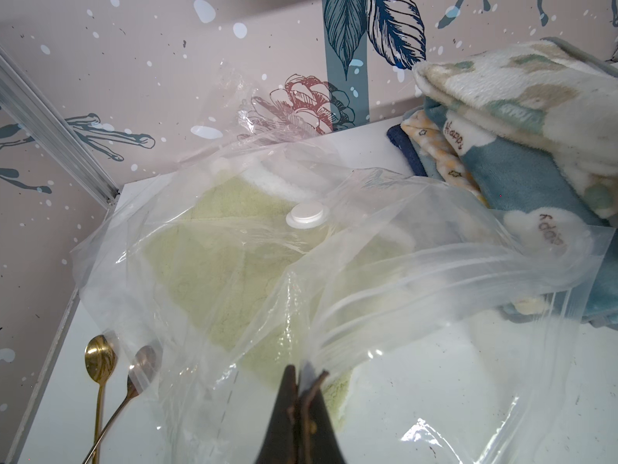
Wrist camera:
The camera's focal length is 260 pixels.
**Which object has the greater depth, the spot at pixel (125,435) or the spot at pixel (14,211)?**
The spot at pixel (14,211)

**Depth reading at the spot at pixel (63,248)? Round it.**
Approximately 47 cm

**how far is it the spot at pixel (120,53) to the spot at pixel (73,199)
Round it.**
Approximately 29 cm

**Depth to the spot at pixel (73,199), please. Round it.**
Approximately 51 cm

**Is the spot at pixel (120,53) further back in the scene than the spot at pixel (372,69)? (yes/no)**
No

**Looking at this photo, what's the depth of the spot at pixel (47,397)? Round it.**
Approximately 32 cm

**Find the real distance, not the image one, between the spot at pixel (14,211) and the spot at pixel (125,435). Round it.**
Approximately 38 cm

